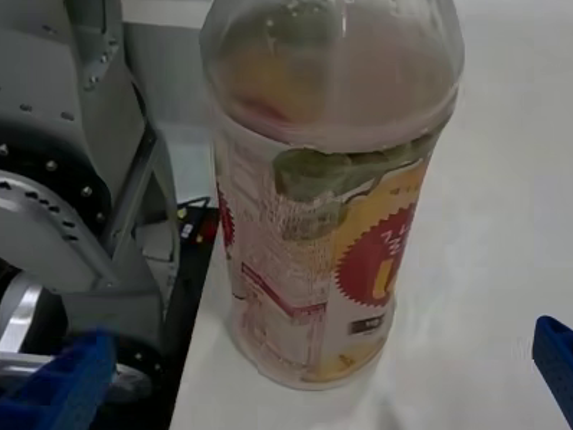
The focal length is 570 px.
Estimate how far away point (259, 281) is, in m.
0.183
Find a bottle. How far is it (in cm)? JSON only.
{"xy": [330, 71], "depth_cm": 11.9}
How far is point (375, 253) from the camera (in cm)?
16.6
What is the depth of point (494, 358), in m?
0.245
